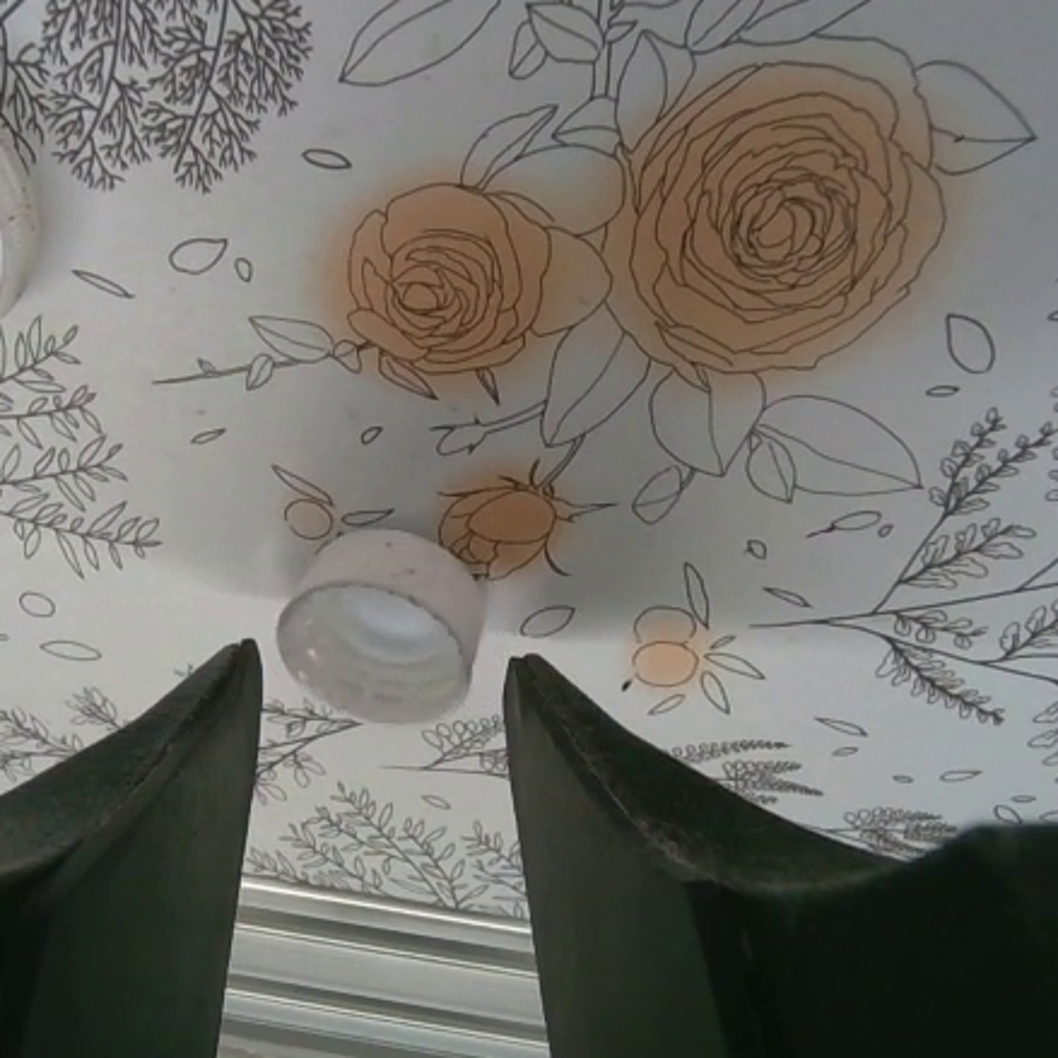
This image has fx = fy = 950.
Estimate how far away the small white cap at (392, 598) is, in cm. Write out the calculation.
True size ≈ 3.1 cm
Edge pixels: (354, 712), (413, 536)
Size in the image = √((413 - 354)² + (712 - 536)²) = 186 px
Distance from the camera = focal length · true size / size in the image = 950 · 3.1 / 186 = 15.8 cm
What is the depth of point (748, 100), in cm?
10.9
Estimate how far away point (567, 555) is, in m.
0.148
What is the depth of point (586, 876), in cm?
8.6
